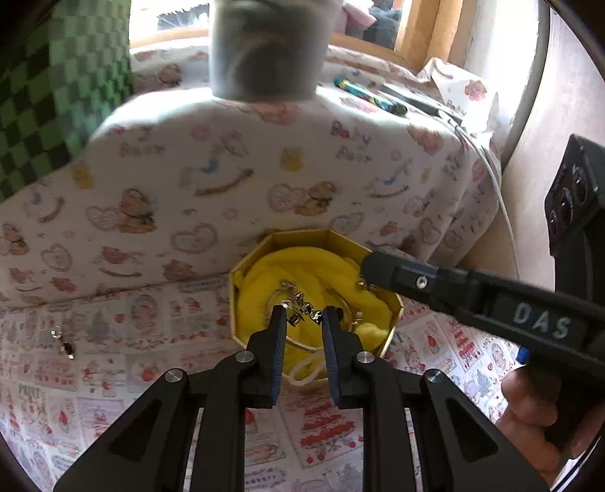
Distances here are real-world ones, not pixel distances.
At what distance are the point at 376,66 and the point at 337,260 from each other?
222 mm

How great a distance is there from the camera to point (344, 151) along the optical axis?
0.137m

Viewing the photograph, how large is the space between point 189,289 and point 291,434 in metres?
0.141

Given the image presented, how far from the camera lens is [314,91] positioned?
131 millimetres

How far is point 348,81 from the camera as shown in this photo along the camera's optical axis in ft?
0.567

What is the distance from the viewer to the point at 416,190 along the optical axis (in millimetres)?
192

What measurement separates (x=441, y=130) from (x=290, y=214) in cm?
15.1

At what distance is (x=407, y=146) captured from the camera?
148 mm

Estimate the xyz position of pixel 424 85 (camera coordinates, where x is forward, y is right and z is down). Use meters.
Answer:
(0.219, 0.165, -0.225)

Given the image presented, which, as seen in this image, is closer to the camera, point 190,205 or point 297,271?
point 190,205

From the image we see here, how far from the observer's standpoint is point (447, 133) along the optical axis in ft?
0.510

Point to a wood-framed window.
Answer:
(169,23)

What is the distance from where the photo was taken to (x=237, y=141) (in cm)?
11.5

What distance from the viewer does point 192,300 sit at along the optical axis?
6.99 inches

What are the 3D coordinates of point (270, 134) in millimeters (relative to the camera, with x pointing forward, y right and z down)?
(117, -17, -66)

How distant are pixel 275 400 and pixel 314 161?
13.1 cm

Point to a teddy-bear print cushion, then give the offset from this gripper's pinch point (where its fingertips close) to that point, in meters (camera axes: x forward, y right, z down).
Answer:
(264, 181), offset (0.013, -0.023, -0.080)

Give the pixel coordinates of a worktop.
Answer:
(114, 363)

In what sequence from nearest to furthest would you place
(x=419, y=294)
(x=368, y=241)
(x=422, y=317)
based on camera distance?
1. (x=419, y=294)
2. (x=422, y=317)
3. (x=368, y=241)

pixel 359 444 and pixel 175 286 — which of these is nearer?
pixel 359 444
